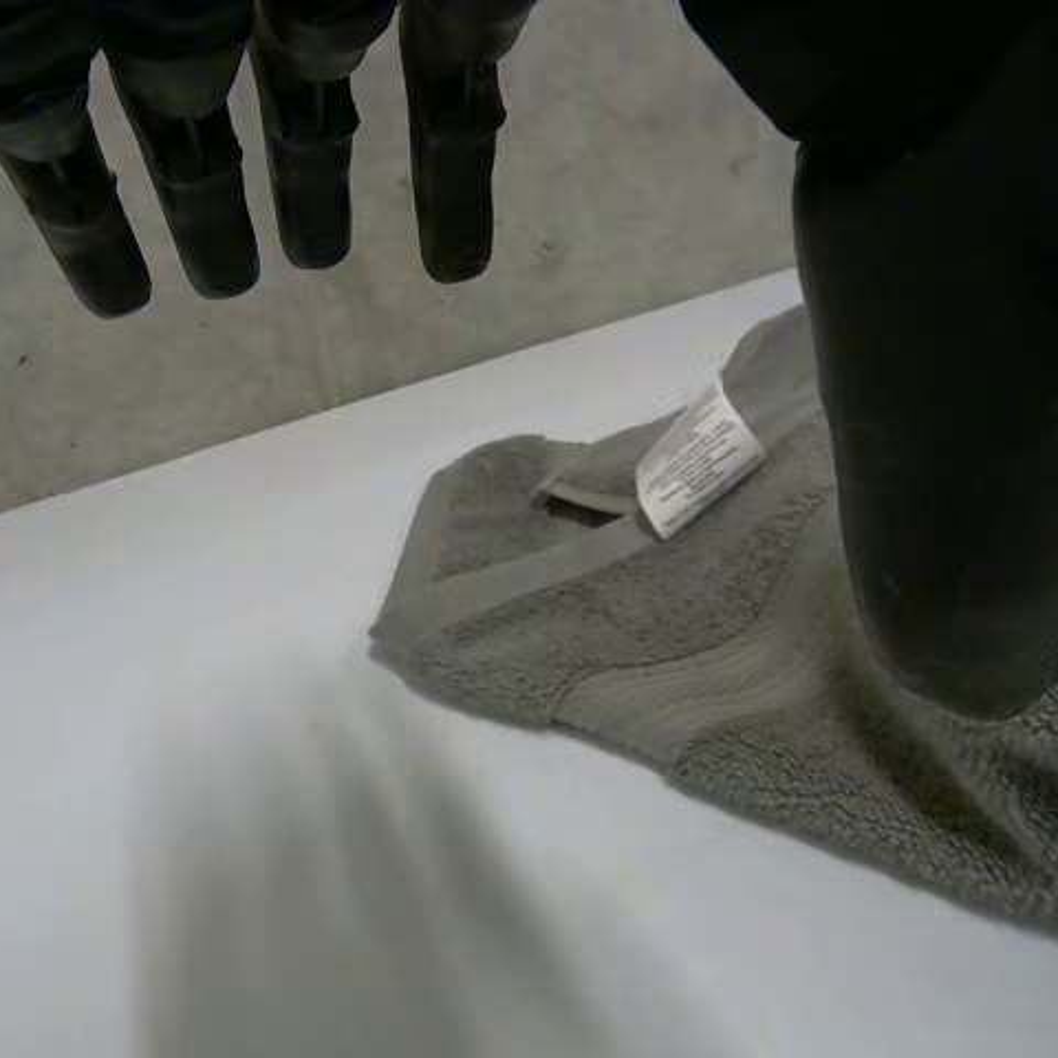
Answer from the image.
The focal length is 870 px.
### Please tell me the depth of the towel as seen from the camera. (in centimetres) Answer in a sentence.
The photo places the towel at a depth of 27.0 cm.

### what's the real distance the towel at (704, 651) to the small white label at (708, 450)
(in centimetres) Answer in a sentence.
The direct distance between the towel at (704, 651) and the small white label at (708, 450) works out to 7.3 cm.

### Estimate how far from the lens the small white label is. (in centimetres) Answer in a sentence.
Seen from the camera, the small white label lies at a depth of 30.0 cm.

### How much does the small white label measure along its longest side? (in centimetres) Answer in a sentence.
The physical length of the small white label comes to roughly 4.5 cm.

